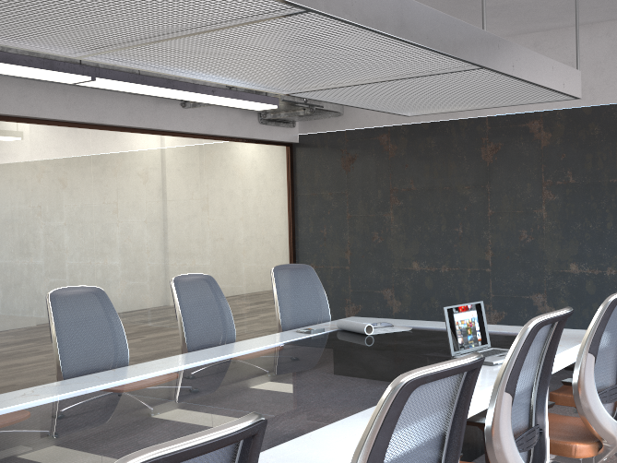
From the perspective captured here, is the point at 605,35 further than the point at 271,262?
No

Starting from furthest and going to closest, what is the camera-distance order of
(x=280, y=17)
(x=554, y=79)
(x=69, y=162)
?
1. (x=69, y=162)
2. (x=554, y=79)
3. (x=280, y=17)

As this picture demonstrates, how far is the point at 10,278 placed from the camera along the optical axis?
6969 mm

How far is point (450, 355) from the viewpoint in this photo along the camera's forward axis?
4.45m

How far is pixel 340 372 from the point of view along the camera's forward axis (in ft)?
13.3

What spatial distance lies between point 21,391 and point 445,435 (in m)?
2.27

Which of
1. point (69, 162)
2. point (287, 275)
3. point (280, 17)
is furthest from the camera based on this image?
point (69, 162)

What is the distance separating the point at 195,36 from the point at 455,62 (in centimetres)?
148

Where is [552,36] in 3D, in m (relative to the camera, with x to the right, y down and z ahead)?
(2.49, -1.99, 8.33)

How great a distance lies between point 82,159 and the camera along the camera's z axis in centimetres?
761

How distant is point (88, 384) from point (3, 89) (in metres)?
3.74

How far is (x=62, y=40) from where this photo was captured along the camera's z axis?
11.6ft

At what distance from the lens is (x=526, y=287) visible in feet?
28.1

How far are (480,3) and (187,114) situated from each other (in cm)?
320

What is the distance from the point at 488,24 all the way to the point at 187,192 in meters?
3.53

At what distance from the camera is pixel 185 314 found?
5.17m

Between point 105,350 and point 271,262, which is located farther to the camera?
point 271,262

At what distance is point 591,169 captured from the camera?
321 inches

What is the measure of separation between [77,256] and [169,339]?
57.7 inches

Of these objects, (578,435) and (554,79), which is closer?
(578,435)

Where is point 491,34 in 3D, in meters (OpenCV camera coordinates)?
(0.99, -1.06, 4.41)

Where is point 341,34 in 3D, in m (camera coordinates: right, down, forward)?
(0.14, -0.86, 3.57)

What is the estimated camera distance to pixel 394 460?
2.14 m
